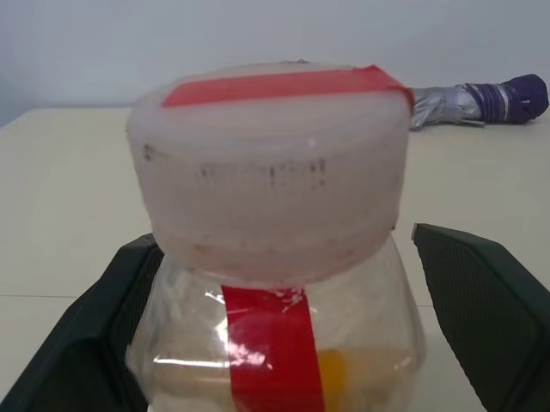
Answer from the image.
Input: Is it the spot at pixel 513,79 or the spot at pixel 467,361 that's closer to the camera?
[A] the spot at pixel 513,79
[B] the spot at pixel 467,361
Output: B
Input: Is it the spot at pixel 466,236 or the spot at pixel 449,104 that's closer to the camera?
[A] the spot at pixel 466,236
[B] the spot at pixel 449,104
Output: A
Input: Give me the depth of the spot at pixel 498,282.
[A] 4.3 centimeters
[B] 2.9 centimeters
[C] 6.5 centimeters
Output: C
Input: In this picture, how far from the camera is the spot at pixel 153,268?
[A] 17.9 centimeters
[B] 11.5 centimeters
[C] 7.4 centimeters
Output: C
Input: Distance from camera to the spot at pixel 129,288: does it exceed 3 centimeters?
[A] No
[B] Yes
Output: B
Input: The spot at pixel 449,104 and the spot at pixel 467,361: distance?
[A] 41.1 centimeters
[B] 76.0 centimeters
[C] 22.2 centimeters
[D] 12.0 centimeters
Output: A
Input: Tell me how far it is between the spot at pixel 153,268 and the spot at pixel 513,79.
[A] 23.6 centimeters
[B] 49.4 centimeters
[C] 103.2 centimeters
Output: B
